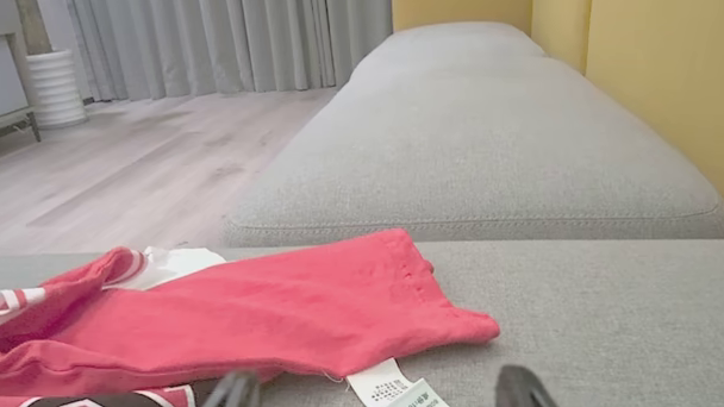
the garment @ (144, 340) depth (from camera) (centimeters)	24.9
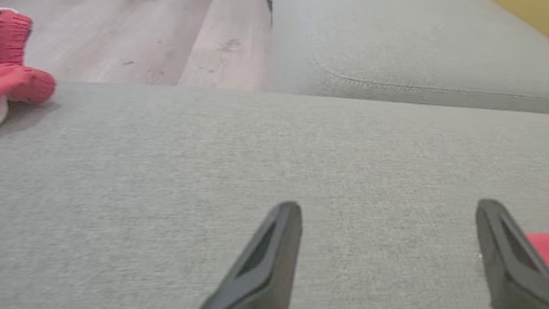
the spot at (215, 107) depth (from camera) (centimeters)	39.9
